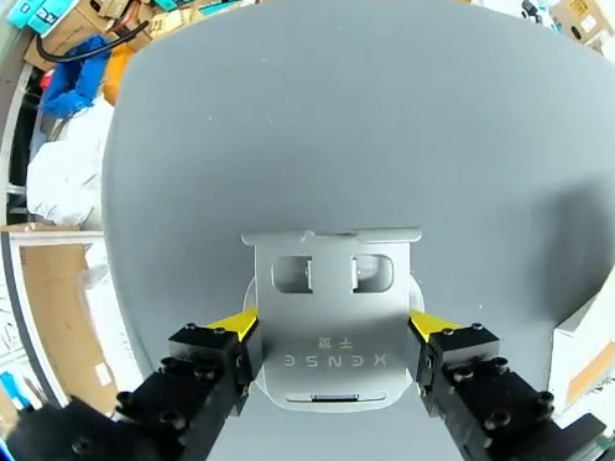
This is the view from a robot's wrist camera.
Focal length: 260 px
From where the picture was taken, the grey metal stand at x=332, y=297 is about 3.9 inches away.
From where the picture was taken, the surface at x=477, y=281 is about 8.2 inches away.
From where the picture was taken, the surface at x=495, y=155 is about 8.0 inches away.
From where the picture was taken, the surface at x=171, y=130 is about 9.1 inches away.
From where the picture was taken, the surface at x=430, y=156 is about 8.3 inches away.
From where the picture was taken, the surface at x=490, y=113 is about 8.0 inches away.
